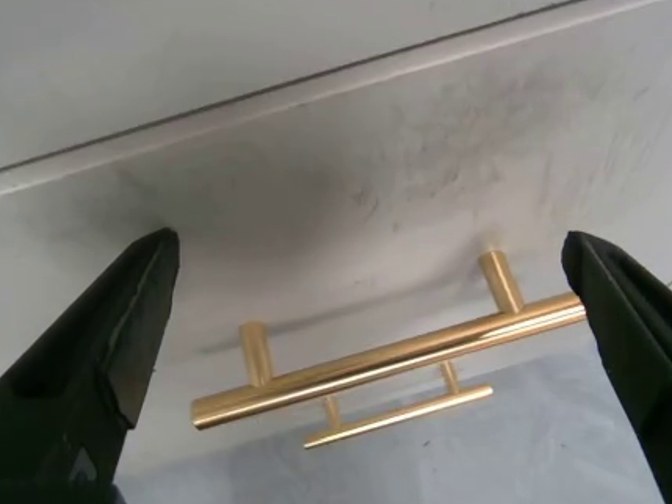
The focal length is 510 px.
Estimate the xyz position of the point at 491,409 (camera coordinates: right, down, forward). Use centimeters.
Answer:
(18.8, 19.2, 62.0)

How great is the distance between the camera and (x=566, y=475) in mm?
591

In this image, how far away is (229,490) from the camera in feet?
2.06

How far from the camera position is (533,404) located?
61.8cm

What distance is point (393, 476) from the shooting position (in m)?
0.61

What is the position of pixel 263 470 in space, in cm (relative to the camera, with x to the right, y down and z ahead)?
(-8.9, 26.8, 62.4)

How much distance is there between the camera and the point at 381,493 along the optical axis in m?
0.61

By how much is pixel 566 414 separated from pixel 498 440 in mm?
87

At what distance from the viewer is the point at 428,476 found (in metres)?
0.61

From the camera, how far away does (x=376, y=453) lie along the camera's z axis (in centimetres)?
62.1

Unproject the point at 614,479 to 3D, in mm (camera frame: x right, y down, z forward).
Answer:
(321, 263, 585)

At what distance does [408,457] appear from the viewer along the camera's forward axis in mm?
615

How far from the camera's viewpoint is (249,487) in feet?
2.05
